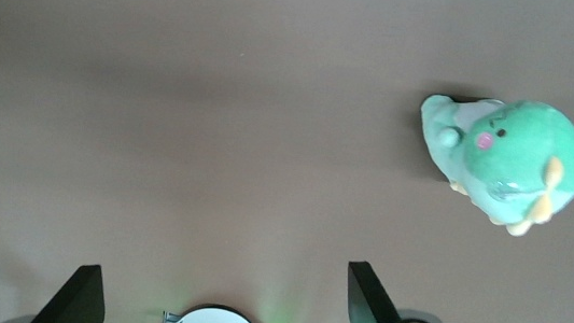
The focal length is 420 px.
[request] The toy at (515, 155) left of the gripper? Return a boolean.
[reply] false
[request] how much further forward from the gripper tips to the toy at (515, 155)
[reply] It's 21.8 centimeters.
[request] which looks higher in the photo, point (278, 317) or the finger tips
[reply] The finger tips are higher in the photo.
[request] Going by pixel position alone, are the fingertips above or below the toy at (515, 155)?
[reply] The fingertips appear below the toy at (515, 155) in the image.
